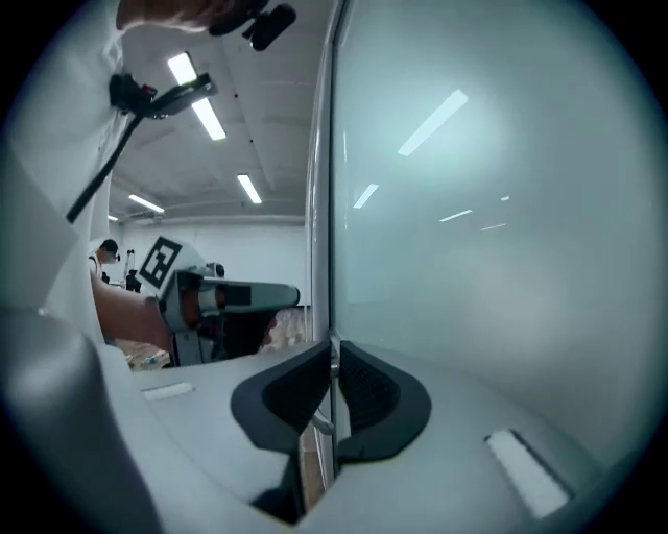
Euclidean distance the surface at (227,233) to the surface at (281,238):
5 feet
Euclidean distance the surface at (261,141) to the surface at (272,258):
9 feet
Euclidean distance the surface at (334,293) to the surface at (207,155):
13 feet
depth at the surface at (272,258):
13 feet
